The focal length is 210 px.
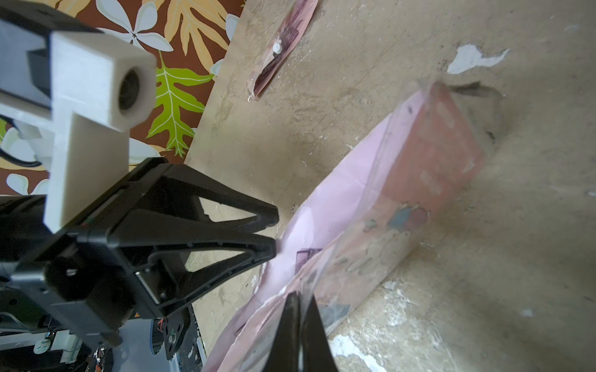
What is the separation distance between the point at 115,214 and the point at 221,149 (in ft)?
1.034

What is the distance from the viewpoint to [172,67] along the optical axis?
1.767ft

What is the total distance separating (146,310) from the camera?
0.419 feet

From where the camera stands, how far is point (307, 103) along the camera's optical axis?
259 millimetres

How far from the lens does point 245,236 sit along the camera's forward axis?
0.403ft

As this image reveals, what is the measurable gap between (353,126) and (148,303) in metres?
0.200

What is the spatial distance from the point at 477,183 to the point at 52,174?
22.0 cm

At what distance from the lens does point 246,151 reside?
0.340 m

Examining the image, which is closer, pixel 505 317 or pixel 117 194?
pixel 505 317

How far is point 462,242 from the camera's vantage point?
124mm

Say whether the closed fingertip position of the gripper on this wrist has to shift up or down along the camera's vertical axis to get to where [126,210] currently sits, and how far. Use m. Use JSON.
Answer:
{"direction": "up", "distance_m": 0.038}

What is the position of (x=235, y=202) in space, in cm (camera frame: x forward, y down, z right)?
(14.8, 1.2, -4.3)

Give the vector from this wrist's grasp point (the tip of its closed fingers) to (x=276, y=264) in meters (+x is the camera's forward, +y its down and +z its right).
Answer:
(0.033, -0.005, -0.013)

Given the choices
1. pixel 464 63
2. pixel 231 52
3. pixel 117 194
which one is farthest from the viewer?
pixel 231 52

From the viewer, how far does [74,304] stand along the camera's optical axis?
9.8 cm

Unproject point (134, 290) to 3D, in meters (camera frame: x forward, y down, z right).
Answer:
(0.118, 0.056, -0.092)

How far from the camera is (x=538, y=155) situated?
4.37 inches

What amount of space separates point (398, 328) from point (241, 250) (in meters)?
0.112

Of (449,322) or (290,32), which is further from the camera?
(290,32)

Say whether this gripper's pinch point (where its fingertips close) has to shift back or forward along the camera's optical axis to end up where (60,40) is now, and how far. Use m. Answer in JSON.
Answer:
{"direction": "back", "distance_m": 0.023}

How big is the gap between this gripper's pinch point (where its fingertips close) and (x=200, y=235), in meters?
0.062

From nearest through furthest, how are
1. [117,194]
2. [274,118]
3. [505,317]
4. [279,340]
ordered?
[279,340], [505,317], [117,194], [274,118]

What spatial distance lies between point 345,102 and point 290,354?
0.677 feet

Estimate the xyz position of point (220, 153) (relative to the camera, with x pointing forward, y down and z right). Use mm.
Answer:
(412, -58, -149)

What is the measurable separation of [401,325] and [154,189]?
179 mm

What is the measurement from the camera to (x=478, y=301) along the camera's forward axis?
0.371 ft
